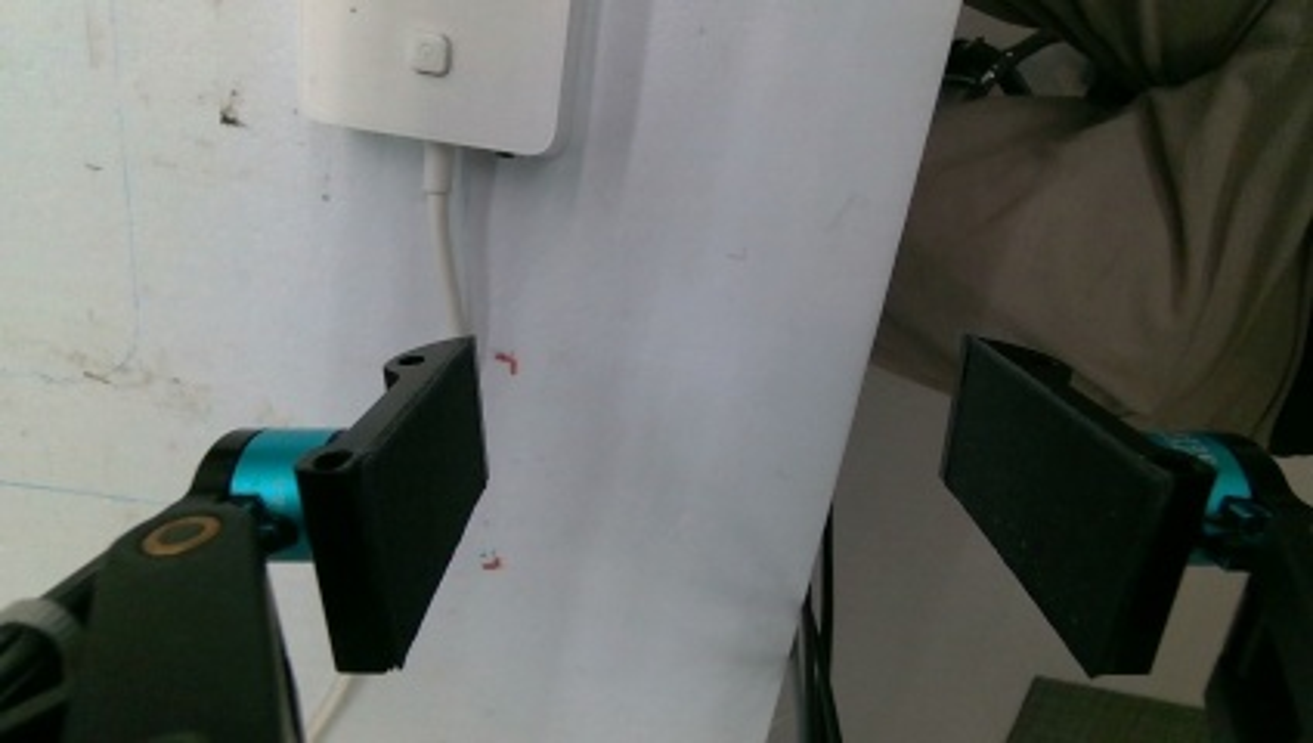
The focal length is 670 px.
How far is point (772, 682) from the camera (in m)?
0.318
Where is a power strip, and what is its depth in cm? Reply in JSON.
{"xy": [435, 69], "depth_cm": 21.5}
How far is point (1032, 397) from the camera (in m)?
0.090
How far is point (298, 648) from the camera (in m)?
0.314
